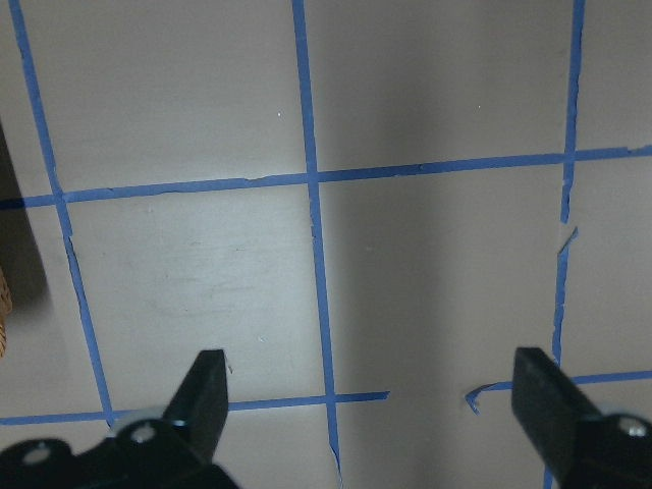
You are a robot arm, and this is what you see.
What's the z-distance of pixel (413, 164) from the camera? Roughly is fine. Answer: 43 centimetres
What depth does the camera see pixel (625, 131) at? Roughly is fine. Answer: 43 centimetres
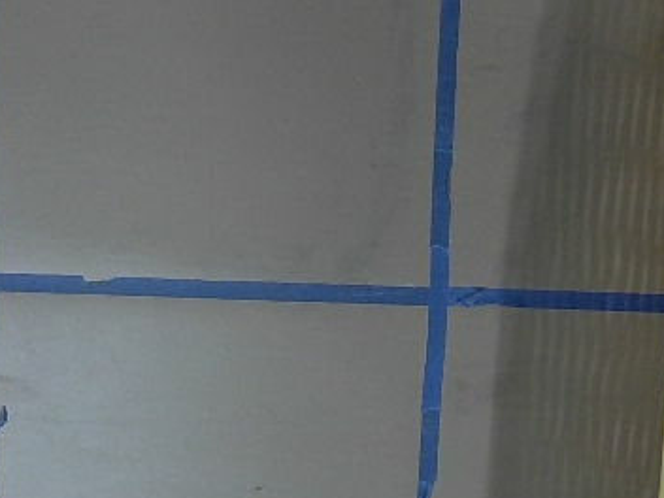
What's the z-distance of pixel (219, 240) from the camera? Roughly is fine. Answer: 47 centimetres
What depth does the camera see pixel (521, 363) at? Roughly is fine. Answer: 47 centimetres
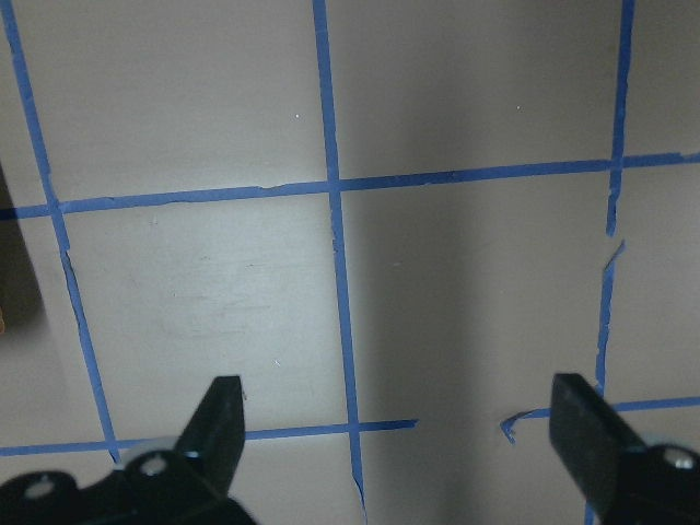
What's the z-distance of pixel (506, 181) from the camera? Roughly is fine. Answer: 43 centimetres
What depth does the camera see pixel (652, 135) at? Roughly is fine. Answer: 42 centimetres
